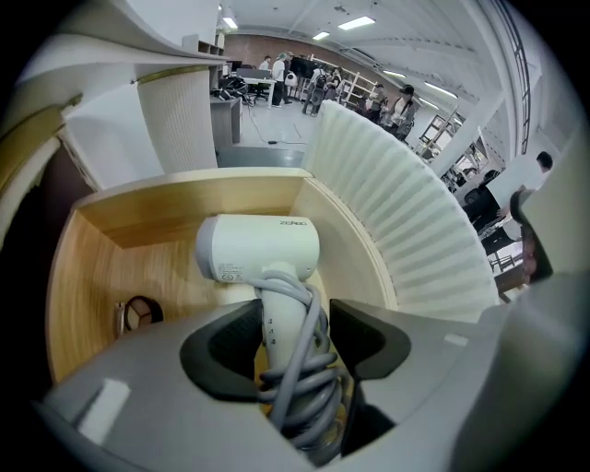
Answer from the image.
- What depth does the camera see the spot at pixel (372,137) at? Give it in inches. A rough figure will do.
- About 3 in.
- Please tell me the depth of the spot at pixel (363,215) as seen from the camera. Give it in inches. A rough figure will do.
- About 5 in.
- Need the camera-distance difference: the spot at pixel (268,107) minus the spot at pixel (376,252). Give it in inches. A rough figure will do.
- About 117 in.
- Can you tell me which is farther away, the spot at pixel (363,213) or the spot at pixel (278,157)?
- The spot at pixel (278,157).
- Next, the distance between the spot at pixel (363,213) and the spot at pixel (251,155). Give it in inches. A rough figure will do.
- About 55 in.
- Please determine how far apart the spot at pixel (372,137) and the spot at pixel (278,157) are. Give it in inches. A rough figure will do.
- About 55 in.
